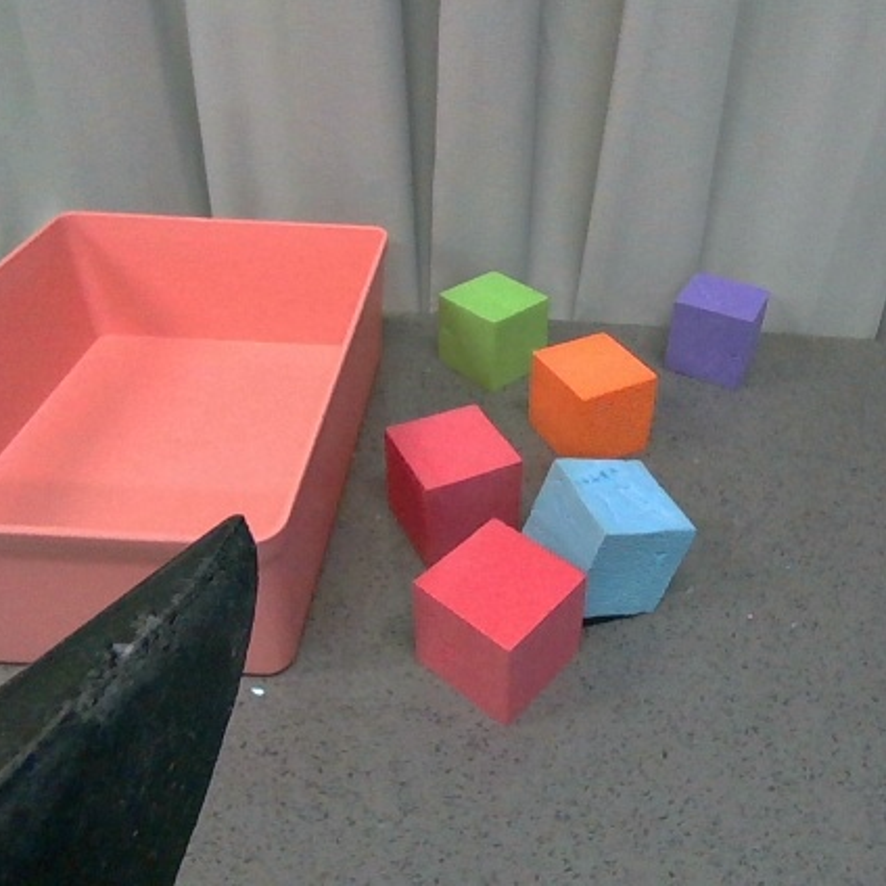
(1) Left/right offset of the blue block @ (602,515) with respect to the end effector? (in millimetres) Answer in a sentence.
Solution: The off-center distance of the blue block @ (602,515) from the gripper centerline is 32 millimetres right.
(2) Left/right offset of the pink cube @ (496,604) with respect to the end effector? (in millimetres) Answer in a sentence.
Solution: The off-center distance of the pink cube @ (496,604) from the gripper centerline is 20 millimetres left.
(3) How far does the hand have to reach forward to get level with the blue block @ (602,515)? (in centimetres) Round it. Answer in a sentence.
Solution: The along-axis distance from the fingertips to the blue block @ (602,515) works out to 25 centimetres.
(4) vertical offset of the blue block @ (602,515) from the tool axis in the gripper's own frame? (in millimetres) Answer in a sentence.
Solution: For the arm to point straight at the blue block @ (602,515), its up/down shift in the end effector's frame is 190 millimetres down.
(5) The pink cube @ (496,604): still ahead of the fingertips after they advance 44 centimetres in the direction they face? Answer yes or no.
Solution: no
